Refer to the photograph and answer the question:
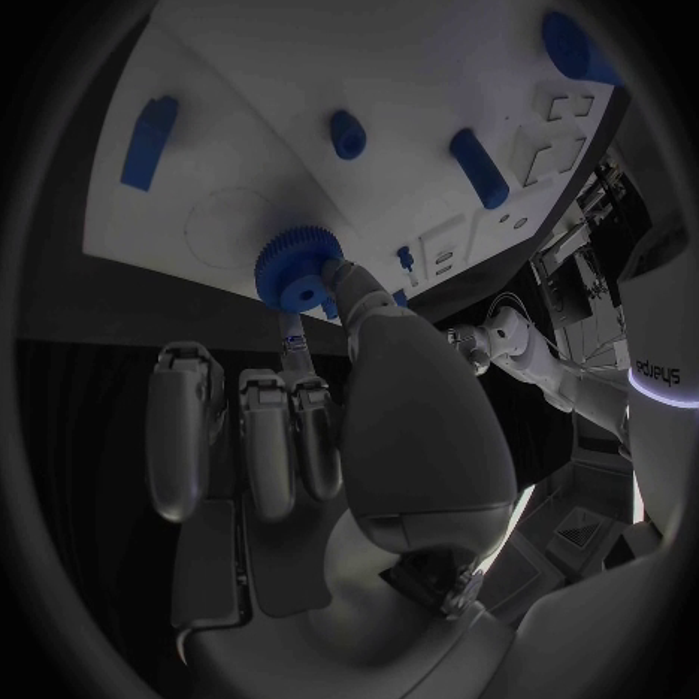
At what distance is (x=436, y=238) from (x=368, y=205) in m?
0.10

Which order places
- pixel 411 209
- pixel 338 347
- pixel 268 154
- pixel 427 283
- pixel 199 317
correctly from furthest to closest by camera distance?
pixel 338 347 > pixel 427 283 > pixel 199 317 > pixel 411 209 > pixel 268 154

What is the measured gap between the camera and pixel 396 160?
88 millimetres

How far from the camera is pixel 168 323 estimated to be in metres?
0.15

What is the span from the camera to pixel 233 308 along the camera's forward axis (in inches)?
7.37

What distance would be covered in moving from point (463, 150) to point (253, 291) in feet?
0.60

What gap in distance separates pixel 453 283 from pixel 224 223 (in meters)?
0.39

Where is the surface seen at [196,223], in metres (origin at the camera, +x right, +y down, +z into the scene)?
(-0.089, -0.059, 0.087)

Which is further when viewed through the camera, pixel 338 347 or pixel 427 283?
pixel 338 347

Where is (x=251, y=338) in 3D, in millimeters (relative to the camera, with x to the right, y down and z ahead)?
(-140, -13, 267)

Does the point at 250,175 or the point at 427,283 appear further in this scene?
the point at 427,283

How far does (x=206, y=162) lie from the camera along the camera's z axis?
63 mm

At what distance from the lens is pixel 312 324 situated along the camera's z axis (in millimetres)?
307

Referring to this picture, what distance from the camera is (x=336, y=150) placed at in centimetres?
6.3

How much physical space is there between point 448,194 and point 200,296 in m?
0.23

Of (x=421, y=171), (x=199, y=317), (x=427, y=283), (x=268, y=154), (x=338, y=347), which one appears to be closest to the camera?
(x=268, y=154)

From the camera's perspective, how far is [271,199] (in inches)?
3.89

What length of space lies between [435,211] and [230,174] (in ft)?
0.53

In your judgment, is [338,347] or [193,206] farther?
[338,347]

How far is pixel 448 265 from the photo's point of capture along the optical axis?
251 millimetres

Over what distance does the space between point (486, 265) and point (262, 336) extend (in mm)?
416

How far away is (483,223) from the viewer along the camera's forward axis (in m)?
0.18

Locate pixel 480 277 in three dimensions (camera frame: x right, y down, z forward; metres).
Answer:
(0.294, -0.130, 0.384)
